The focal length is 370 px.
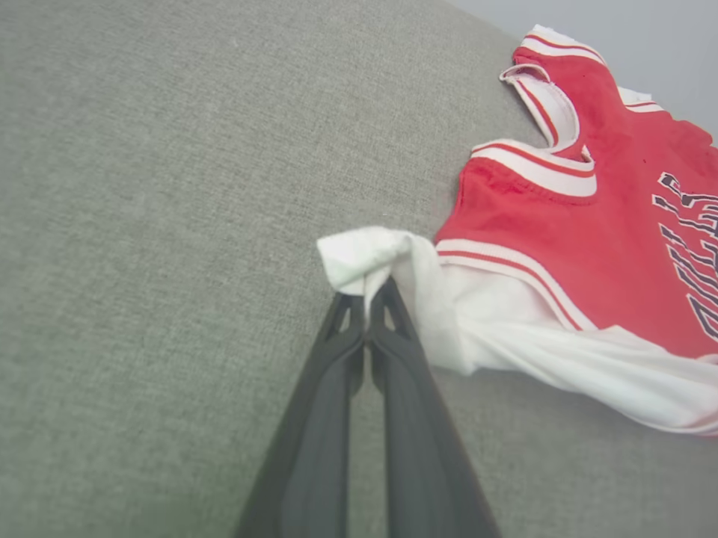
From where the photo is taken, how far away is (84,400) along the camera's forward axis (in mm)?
114

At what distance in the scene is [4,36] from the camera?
0.166m

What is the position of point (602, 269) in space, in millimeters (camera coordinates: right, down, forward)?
(130, 0, 188)

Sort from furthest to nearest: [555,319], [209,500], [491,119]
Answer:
[491,119] → [555,319] → [209,500]

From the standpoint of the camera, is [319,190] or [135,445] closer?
[135,445]

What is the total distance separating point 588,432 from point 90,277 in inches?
8.04

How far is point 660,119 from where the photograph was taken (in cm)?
31.0

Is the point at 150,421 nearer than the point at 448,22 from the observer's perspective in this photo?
Yes

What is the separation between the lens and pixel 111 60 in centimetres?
17.2

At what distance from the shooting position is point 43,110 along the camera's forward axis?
0.150 metres

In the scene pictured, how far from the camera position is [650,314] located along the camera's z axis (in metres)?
0.183

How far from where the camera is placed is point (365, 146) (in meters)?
0.186

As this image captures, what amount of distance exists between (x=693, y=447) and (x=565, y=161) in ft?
0.544

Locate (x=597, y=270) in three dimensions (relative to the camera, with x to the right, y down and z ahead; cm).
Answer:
(12.6, 0.1, 18.5)

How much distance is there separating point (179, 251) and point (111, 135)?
0.062 metres

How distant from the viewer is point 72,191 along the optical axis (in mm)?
137

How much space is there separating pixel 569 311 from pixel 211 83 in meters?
0.200

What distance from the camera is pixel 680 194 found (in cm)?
26.1

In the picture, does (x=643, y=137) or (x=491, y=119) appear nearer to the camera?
(x=491, y=119)

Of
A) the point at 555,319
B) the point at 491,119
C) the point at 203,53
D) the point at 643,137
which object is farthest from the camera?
the point at 643,137

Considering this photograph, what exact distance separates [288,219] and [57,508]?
114mm

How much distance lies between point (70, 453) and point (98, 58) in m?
0.168

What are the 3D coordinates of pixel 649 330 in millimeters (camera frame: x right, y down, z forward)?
(148, 32, 176)
